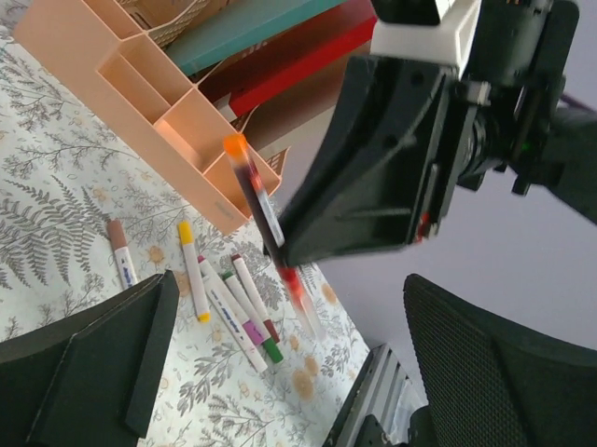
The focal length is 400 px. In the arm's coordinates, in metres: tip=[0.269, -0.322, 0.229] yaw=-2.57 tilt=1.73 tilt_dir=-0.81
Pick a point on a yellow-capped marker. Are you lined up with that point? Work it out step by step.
Yellow-capped marker: at (185, 228)
Going straight down, the gripper lands: below the picture
Offset right in the picture ≈ 0.049 m
Offset up in the picture ≈ 0.266 m
Picture right, in the arm's axes = (cos(yaw), sin(yaw)) = (cos(-2.57), sin(-2.57)) = (-0.841, -0.541)
Picture up, in the arm's axes = (-sin(yaw), cos(yaw)) = (0.541, -0.841)
Move = offset right × picture right + offset up × picture up = 0.049 × (-0.841, -0.541) + 0.266 × (0.541, -0.841) = (0.103, -0.250) m
New position = tip + move = (0.269, -0.322) + (0.103, -0.250) = (0.372, -0.572) m
Distance to move = √(0.103² + (-0.250)²) = 0.270 m
Lined up (within 0.02 m)? 0.270 ≥ 0.02, so no
